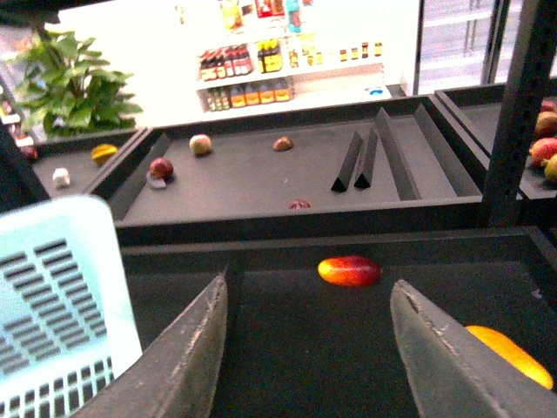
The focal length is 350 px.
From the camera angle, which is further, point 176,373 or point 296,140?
point 296,140

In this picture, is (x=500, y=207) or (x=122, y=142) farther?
(x=122, y=142)

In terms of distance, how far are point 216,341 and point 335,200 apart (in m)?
0.904

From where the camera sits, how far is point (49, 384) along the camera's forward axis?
0.386 metres

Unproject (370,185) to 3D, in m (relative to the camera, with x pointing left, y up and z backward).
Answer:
(-0.267, 0.082, -1.012)

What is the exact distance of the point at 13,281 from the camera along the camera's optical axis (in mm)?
328

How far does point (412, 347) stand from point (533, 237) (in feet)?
2.377

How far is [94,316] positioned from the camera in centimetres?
38.2

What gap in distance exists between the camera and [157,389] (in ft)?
0.197

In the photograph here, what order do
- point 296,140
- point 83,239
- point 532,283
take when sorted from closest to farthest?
point 83,239
point 532,283
point 296,140

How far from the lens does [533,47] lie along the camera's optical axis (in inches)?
20.16

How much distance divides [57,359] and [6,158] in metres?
0.563

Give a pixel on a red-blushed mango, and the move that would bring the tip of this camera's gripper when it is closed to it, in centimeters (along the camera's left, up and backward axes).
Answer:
[348,271], offset (-13.0, -9.2, -58.5)

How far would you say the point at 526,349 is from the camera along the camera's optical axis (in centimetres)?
54.6

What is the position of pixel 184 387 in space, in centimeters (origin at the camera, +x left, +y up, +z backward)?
(1.9, -3.5, -6.8)

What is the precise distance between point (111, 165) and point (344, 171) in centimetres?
83.6

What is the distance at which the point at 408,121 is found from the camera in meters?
1.319

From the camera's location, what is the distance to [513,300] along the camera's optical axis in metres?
0.626
